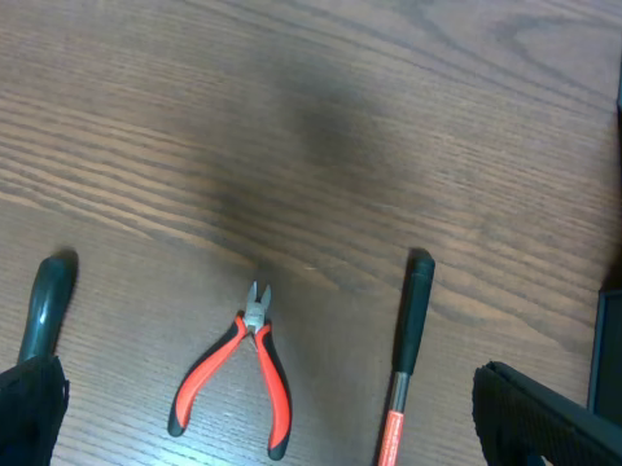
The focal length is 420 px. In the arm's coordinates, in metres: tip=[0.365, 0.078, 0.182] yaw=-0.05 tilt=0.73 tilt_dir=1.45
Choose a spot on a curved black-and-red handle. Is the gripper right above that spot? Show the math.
Curved black-and-red handle: pixel (211, 360)
Going straight down, the gripper lands at: (251, 362)
Error right in the picture: about -0.026 m
Error up in the picture: about 0.001 m
Picture right, in the arm's axes = (cos(yaw), sin(yaw)) = (cos(-0.05), sin(-0.05)) = (0.999, -0.050)
Picture up, in the arm's axes = (-sin(yaw), cos(yaw)) = (0.050, 0.999)
Move = error right * picture right + error up * picture up = -0.026 * (0.999, -0.050) + 0.001 * (0.050, 0.999) = (-0.026, 0.002) m
Goal = tip + move = (0.365, 0.078) + (-0.026, 0.002) = (0.339, 0.080) m
Distance to move = sqrt((-0.026)^2 + 0.002^2) = 0.026 m
Lined up (within 0.02 m)? 0.026 >= 0.02, so no
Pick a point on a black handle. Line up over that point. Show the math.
Black handle: pixel (56, 276)
Going straight down, the gripper lands at: (251, 362)
Error right in the picture: about -0.127 m
Error up in the picture: about 0.052 m
Picture right, in the arm's axes = (cos(yaw), sin(yaw)) = (cos(-0.05), sin(-0.05)) = (0.999, -0.050)
Picture up, in the arm's axes = (-sin(yaw), cos(yaw)) = (0.050, 0.999)
Move = error right * picture right + error up * picture up = -0.127 * (0.999, -0.050) + 0.052 * (0.050, 0.999) = (-0.124, 0.058) m
Goal = tip + move = (0.365, 0.078) + (-0.124, 0.058) = (0.241, 0.136) m
Distance to move = sqrt((-0.124)^2 + 0.058^2) = 0.137 m
Lined up already (within 0.02 m)? 0.137 >= 0.02, so no
